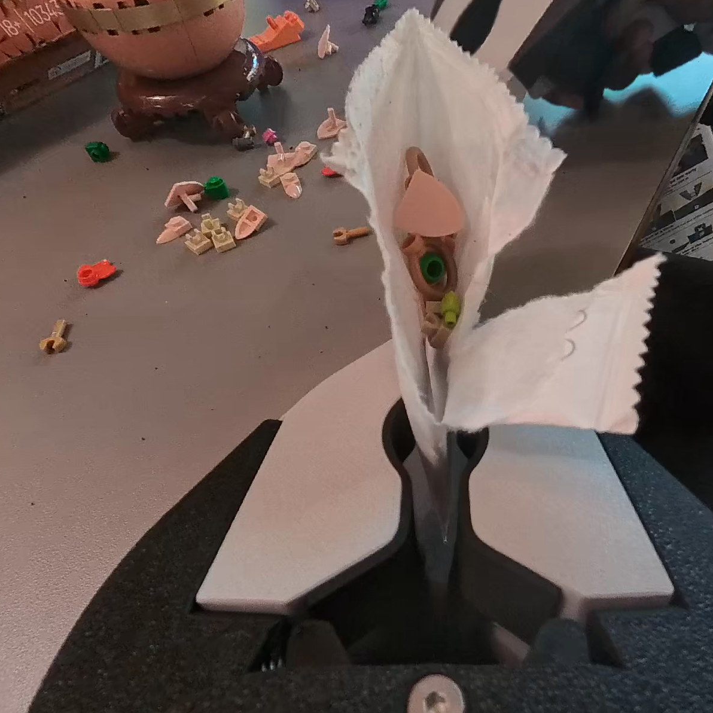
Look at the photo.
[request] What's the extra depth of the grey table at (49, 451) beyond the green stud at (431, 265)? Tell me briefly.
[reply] Roughly 5.4 centimeters.
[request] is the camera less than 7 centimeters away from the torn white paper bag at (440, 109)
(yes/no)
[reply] no
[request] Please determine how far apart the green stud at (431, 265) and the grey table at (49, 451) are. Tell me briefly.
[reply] About 14.0 centimeters.
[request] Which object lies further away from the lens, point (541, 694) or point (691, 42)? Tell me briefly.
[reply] Point (691, 42) sits farther back.
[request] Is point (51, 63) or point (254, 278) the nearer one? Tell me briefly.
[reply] The closer one is point (254, 278).
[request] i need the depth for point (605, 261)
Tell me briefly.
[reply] Depth: 17.6 centimeters.
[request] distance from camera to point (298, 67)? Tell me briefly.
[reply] 32.2 centimeters or so.
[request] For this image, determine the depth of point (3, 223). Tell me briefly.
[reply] About 26.7 centimeters from the camera.
